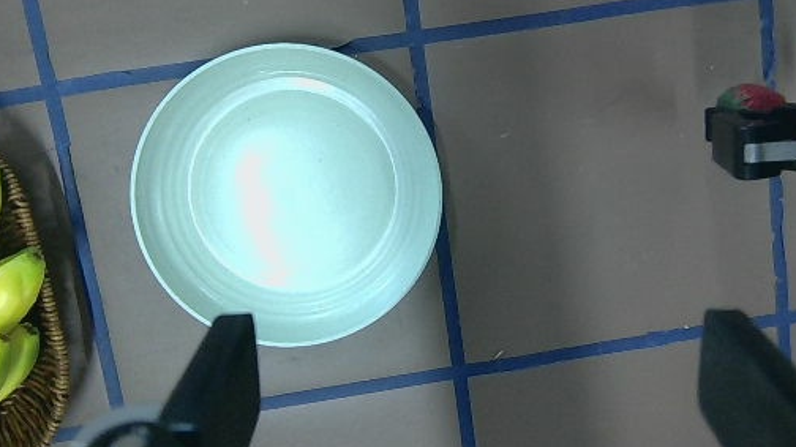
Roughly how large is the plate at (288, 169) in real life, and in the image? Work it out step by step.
Physical size ≈ 19.6 cm
Opposite edges: (131, 195), (441, 195)
Apparent size = 441 - 131 = 310 px
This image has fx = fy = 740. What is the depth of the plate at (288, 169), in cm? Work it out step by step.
Depth = focal length * physical size / apparent size = 740 * 19.6 / 310 = 46.8 cm
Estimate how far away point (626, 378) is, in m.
0.53
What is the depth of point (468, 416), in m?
0.53
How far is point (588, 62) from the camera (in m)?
0.49
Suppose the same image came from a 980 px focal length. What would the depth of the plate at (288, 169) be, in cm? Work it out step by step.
Depth = focal length * physical size / apparent size = 980 * 19.6 / 310 = 62.0 cm
